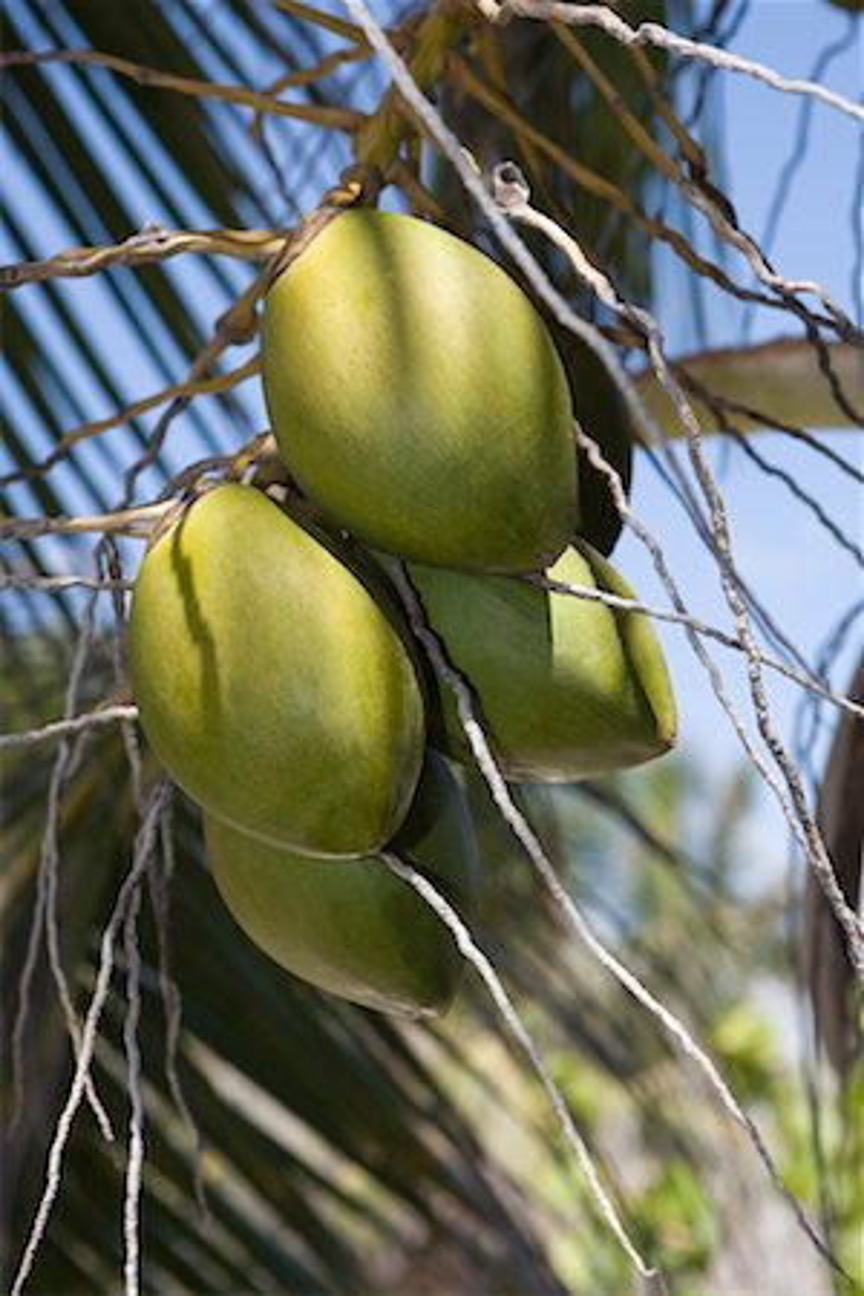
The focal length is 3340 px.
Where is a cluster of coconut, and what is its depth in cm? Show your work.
Pixel: (338, 637)
Edge pixels: (338, 989), (436, 228)
Size in pixels = sqrt((436 - 338)^2 + (989 - 228)^2) = 767 px
Real size ≈ 45.4 cm
Distance = focal length * real size / size in pixels = 3340 * 45.4 / 767 = 197.7 cm
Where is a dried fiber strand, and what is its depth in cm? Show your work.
Pixel: (571, 908)
Edge pixels: (393, 568), (836, 1265)
Size in pixels = sqrt((836 - 393)^2 + (1265 - 568)^2) = 826 px
Real size ≈ 49.9 cm
Distance = focal length * real size / size in pixels = 3340 * 49.9 / 826 = 201.8 cm
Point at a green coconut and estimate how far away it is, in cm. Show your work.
Pixel: (275, 678)
Edge pixels: (185, 511), (367, 851)
Size in pixels = sqrt((367 - 185)^2 + (851 - 511)^2) = 386 px
Real size ≈ 22.7 cm
Distance = focal length * real size / size in pixels = 3340 * 22.7 / 386 = 196.4 cm
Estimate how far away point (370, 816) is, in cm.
197.2
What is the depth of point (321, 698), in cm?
194.7
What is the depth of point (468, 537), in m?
1.964
